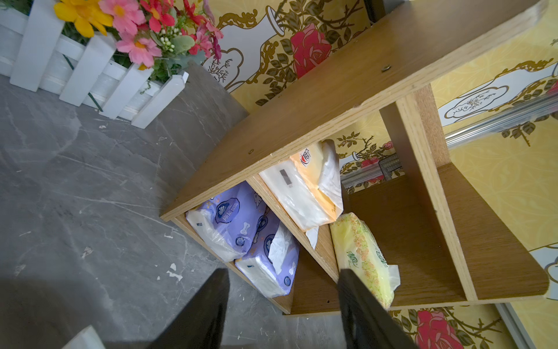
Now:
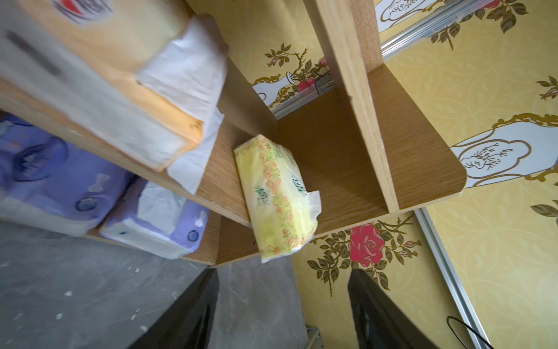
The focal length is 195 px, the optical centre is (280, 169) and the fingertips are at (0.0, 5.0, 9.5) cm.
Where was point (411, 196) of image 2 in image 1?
[490, 289]
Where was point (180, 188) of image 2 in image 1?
[309, 244]
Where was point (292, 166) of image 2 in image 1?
[373, 240]
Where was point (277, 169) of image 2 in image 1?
[365, 241]
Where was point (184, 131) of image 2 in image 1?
[329, 213]
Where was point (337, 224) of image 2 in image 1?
[412, 300]
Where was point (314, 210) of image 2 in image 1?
[394, 281]
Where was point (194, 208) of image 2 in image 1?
[290, 259]
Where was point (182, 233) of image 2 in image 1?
[281, 277]
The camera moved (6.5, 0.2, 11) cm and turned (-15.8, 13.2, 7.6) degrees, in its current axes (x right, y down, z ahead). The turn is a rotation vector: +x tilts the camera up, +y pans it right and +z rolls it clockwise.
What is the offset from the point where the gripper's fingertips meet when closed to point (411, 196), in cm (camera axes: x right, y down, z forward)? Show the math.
Match in image 1: (490, 289)
Lens distortion: small
With the camera's turn undone = (490, 289) rotated by (15.8, -13.2, -7.6) degrees = (405, 192)
Disparity in x = 405 - 411 = -6 px, too small to triangulate
Depth: about 23.2 cm
Right of the camera: about 15.6 cm
Down from the camera: about 3.0 cm
Offset = (right, down, depth) - fingertips = (15.6, 3.0, 23.2) - (0.0, 5.0, 9.5) = (15.6, -2.0, 13.7) cm
Between the fingers? no
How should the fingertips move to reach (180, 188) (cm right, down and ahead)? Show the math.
Match in image 1: (309, 244)
Lens distortion: small
With the camera's turn undone = (309, 244) rotated by (15.8, -13.2, -7.6) degrees = (269, 185)
Disparity in x = 269 - 180 = 89 px
Pixels from centre = 269 - 280 = -11 px
Depth = (focal length * move right - pixels from centre * move ahead) / disparity = (195 * 6.5 - (-11) * 11) / 89 = (1267.5 - (-121)) / 89 = 1388.5 / 89 = 15.6 cm
Right of the camera = (x - centre x) * depth / focal length = (180 - 280) * 15.6 / 195 = -8.0 cm
Down from the camera = (y - centre y) * depth / focal length = (188 - 169) * 15.6 / 195 = 1.5 cm
Offset = (right, down, depth) - fingertips = (-8.0, 1.5, 15.6) - (0.0, 5.0, 9.5) = (-8.0, -3.5, 6.1) cm
Between the fingers? no
